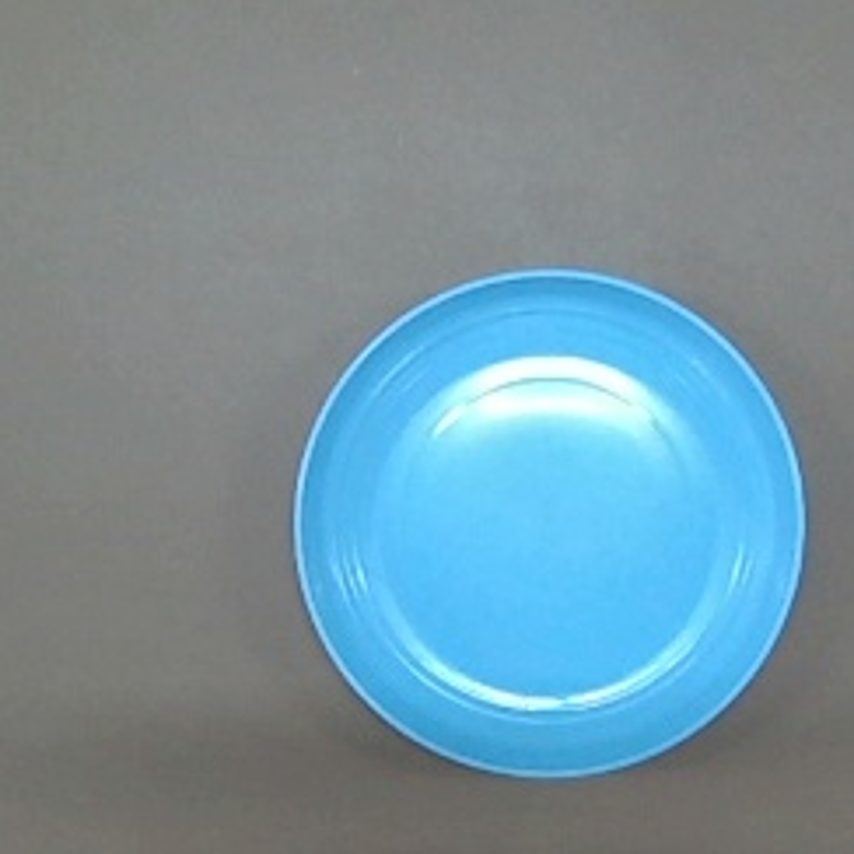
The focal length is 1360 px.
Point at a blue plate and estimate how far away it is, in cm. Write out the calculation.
Pixel: (551, 523)
Edges: (295, 525), (803, 525)
Apparent span = 803 - 295 = 508 px
Real span: about 19.7 cm
Distance = focal length * real span / apparent span = 1360 * 19.7 / 508 = 52.7 cm
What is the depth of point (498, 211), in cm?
53.7
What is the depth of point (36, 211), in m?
0.53
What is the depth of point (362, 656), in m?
0.54
